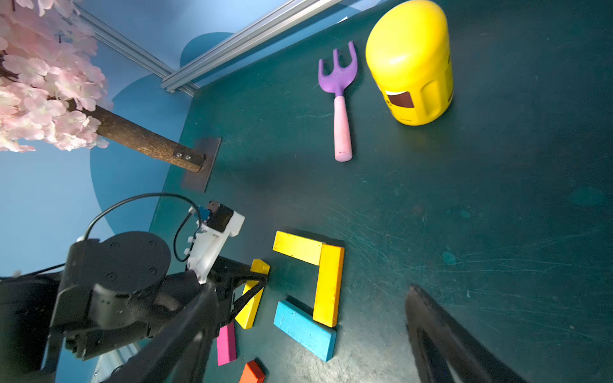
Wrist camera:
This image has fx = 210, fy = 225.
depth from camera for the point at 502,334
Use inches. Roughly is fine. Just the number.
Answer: 7
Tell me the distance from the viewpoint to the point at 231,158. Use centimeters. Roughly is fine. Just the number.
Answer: 53
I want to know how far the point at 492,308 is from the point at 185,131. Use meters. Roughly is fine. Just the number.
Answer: 0.87
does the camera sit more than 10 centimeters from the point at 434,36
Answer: yes
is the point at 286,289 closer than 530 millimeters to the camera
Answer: yes
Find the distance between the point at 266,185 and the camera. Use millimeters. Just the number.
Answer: 424
